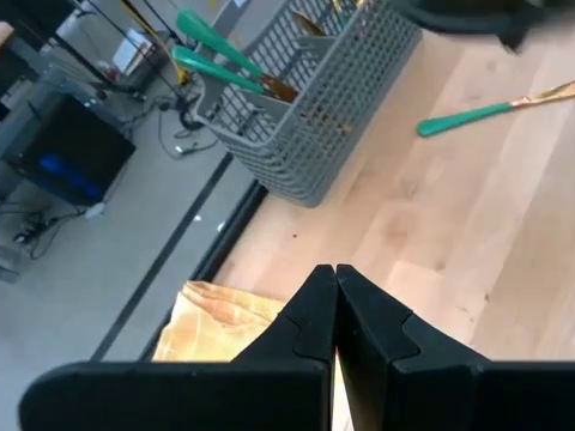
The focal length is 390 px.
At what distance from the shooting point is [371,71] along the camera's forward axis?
0.472 metres

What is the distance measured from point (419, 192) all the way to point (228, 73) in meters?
0.241

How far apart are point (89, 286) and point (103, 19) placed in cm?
195.9

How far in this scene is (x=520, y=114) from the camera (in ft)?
1.356

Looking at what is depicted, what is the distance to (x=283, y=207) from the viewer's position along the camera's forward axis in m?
0.506

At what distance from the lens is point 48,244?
7.616 feet

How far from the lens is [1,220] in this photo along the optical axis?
8.376ft

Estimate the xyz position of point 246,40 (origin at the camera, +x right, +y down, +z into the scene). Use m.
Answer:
(-0.048, -0.203, 0.449)

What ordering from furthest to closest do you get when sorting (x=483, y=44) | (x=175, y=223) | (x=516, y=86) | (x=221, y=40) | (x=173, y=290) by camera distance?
(x=175, y=223) → (x=173, y=290) → (x=483, y=44) → (x=516, y=86) → (x=221, y=40)

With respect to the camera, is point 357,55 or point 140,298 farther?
point 140,298

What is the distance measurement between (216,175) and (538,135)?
5.338 ft

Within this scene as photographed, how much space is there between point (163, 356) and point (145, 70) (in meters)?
2.650

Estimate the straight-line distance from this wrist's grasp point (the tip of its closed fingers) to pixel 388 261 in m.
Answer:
0.310

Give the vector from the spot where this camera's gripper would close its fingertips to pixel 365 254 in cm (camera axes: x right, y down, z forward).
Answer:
(7.3, 2.2, 31.0)

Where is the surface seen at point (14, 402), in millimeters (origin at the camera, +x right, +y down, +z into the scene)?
(-1253, 862, 1779)

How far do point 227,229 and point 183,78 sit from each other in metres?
2.266

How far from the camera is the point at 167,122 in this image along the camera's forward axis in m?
2.354

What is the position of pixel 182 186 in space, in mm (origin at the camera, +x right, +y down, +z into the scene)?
(-533, -149, 1987)

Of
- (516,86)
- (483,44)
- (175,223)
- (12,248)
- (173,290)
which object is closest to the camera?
(516,86)

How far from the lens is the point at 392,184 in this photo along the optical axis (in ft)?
1.464

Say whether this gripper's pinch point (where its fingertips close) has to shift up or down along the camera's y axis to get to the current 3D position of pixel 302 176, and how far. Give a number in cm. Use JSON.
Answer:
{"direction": "up", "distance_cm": 6.4}

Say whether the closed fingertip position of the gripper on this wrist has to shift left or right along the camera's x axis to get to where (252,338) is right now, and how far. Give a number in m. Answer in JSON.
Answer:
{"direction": "left", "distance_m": 0.051}

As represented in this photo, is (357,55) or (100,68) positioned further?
(100,68)

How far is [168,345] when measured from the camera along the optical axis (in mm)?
449

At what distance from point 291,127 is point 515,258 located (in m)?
0.248

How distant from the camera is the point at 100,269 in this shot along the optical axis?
197.7cm

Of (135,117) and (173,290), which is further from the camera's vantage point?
(135,117)
